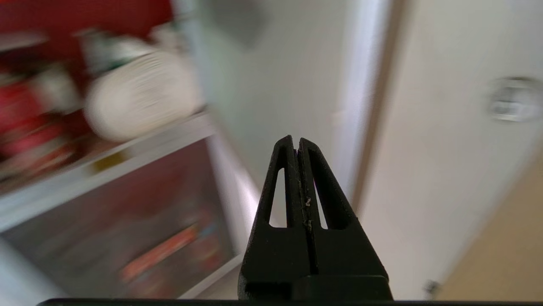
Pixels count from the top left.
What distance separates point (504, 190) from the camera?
About 36.3 centimeters from the camera.
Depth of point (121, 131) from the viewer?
Looks like 68.1 centimeters.
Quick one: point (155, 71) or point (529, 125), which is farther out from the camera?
Point (155, 71) is further.
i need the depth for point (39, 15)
The camera is 58.8 centimeters from point (39, 15).
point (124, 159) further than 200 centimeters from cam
no
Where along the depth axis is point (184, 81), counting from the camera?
Its depth is about 72.2 centimeters.
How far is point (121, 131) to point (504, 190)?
approx 75.9 centimeters
